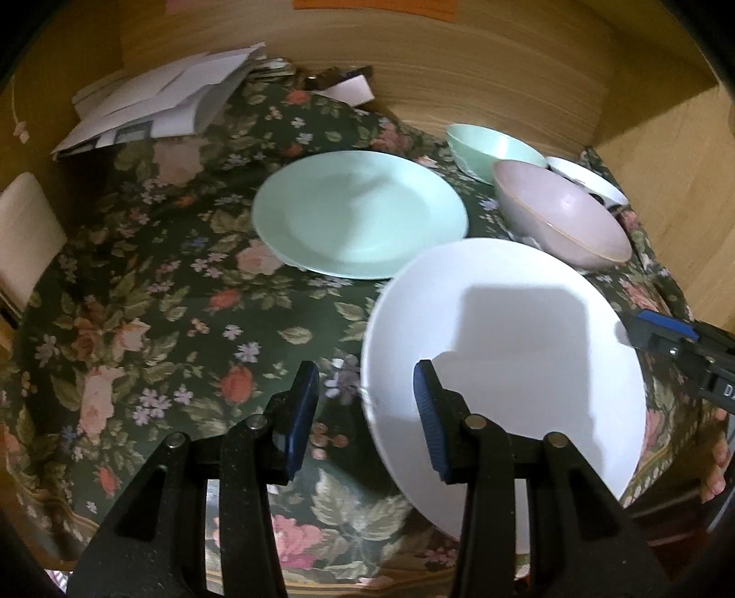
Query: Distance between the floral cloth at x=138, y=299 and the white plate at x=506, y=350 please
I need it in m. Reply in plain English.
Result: A string stretched from the floral cloth at x=138, y=299 to the white plate at x=506, y=350 would measure 0.266 meters.
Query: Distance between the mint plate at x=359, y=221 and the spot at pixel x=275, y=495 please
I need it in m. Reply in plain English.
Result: A string stretched from the mint plate at x=359, y=221 to the spot at pixel x=275, y=495 would measure 0.207 meters.
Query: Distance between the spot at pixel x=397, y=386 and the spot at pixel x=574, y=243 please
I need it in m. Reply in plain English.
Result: A string stretched from the spot at pixel x=397, y=386 to the spot at pixel x=574, y=243 would measure 0.158 meters.
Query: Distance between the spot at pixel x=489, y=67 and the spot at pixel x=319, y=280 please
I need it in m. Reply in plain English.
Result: A string stretched from the spot at pixel x=489, y=67 to the spot at pixel x=319, y=280 would measure 0.385 meters.
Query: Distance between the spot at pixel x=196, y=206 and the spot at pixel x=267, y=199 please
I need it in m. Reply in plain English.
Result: A string stretched from the spot at pixel x=196, y=206 to the spot at pixel x=267, y=199 would measure 0.083 meters.
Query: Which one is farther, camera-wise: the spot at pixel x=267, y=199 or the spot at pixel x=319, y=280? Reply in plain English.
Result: Measured from the camera, the farther of the spot at pixel x=267, y=199 and the spot at pixel x=319, y=280 is the spot at pixel x=267, y=199.
